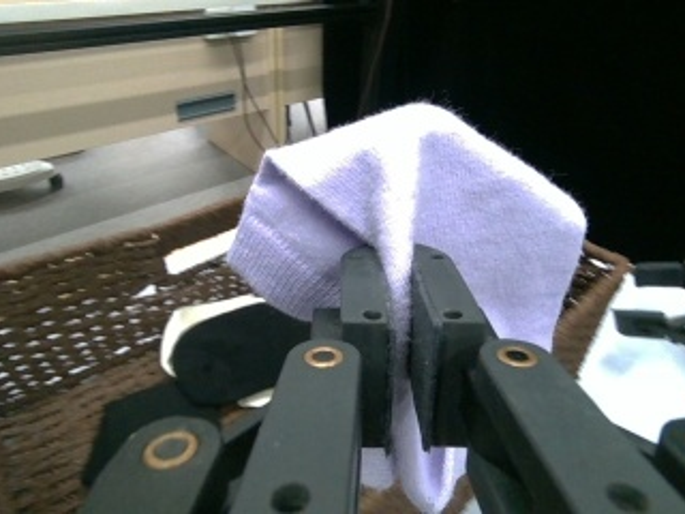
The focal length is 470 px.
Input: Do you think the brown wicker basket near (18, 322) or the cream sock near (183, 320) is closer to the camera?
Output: the brown wicker basket
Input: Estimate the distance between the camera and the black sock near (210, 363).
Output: roughly 35.9 cm
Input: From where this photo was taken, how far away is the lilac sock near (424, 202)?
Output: roughly 10.2 cm
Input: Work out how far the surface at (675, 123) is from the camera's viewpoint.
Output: roughly 99.5 cm
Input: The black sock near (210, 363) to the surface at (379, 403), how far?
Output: roughly 30.7 cm
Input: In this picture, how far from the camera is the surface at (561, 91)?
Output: roughly 118.3 cm
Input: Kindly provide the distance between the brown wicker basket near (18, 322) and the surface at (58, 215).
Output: roughly 162.7 cm
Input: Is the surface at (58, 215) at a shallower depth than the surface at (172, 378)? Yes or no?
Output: no
